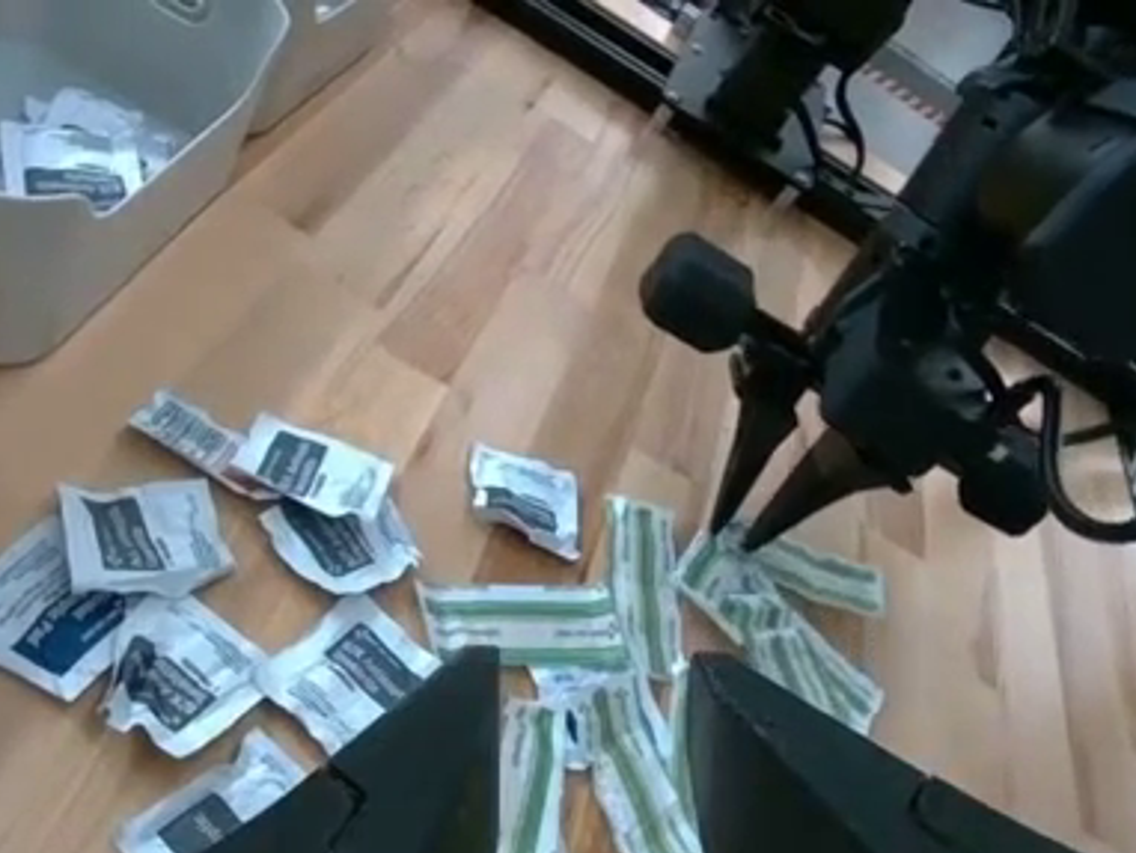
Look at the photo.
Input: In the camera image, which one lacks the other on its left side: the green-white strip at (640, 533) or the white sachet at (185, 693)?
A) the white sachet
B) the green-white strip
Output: A)
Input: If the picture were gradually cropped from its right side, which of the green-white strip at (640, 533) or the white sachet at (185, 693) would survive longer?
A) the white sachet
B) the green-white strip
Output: A)
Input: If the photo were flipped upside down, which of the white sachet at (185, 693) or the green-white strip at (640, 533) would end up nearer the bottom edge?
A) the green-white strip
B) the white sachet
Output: A)
